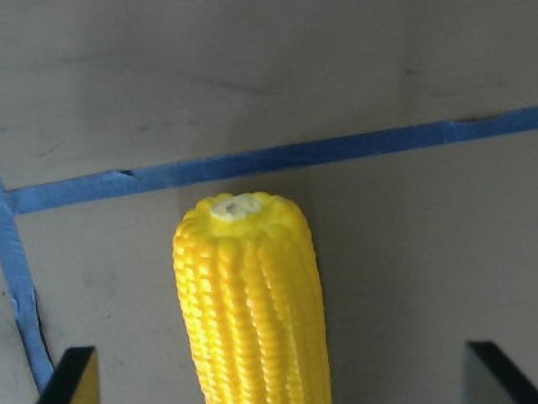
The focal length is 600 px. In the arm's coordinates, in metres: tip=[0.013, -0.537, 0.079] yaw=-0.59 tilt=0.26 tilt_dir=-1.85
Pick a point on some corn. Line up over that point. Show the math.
Corn: pixel (249, 291)
Going straight down, the gripper lands at: (257, 281)
Error right in the image ≈ -0.002 m
Error up in the image ≈ -0.004 m
Image right, in the arm's axes = (cos(yaw), sin(yaw)) = (cos(-0.59), sin(-0.59)) = (0.831, -0.556)
Image up, in the arm's axes = (-sin(yaw), cos(yaw)) = (0.556, 0.831)
Move = error right × image right + error up × image up = -0.002 × (0.831, -0.556) + (-0.004) × (0.556, 0.831) = (-0.004, -0.002) m
Goal = tip + move = (0.013, -0.537) + (-0.004, -0.002) = (0.009, -0.539) m
Distance to move = √((-0.004)² + (-0.002)²) = 0.004 m
Lined up to begin with (within 0.02 m)? 0.004 < 0.02, so yes
